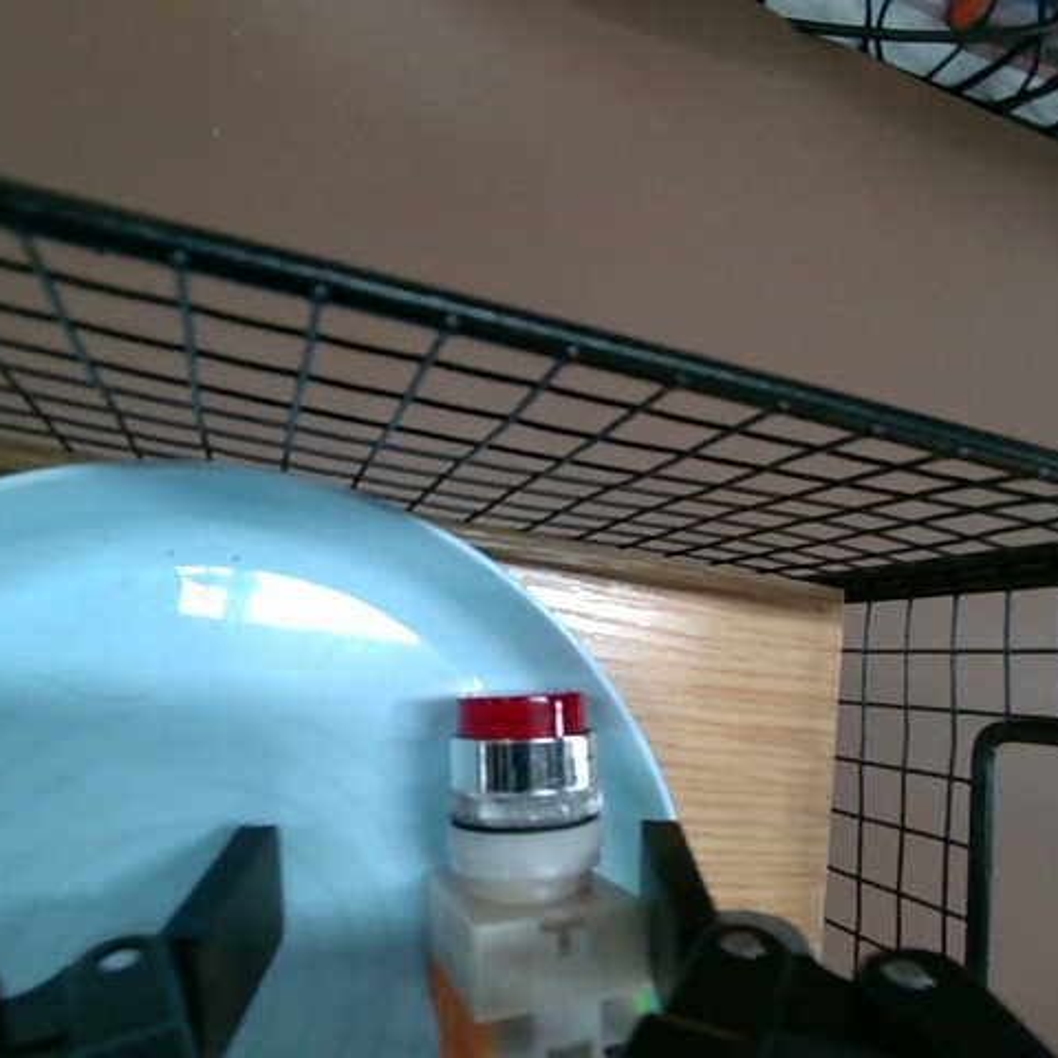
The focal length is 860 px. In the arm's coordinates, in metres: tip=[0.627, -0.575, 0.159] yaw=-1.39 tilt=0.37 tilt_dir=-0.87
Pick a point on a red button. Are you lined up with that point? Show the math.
Red button: at (523, 847)
Going straight down, the gripper lands at: (462, 861)
Offset right in the picture ≈ 0.003 m
Offset up in the picture ≈ 0.009 m
Picture right, in the arm's axes = (cos(yaw), sin(yaw)) = (cos(-1.39), sin(-1.39)) = (0.180, -0.984)
Picture up, in the arm's axes = (-sin(yaw), cos(yaw)) = (0.984, 0.180)
Move = offset right × picture right + offset up × picture up = 0.003 × (0.180, -0.984) + 0.009 × (0.984, 0.180) = (0.009, -0.001) m
New position = tip + move = (0.627, -0.575) + (0.009, -0.001) = (0.636, -0.576) m
Length of the move = √(0.009² + (-0.001)²) = 0.009 m
Lined up (within 0.02 m)? 0.009 < 0.02, so yes
